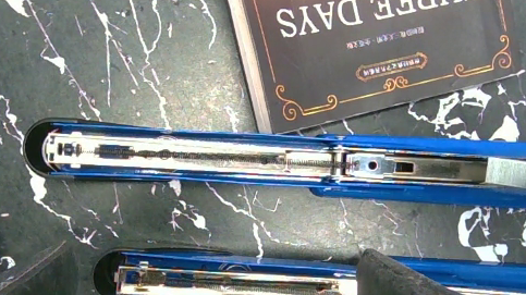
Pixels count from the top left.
Operator: Moving forward 3.6 inches along where it's aimed, does the hand stay short of the book seen at (x=372, y=12)? True or false?
Robot: true
Operator: lateral offset of the book seen at (x=372, y=12) from the gripper fingers in inches?
Robot: 3.1 right
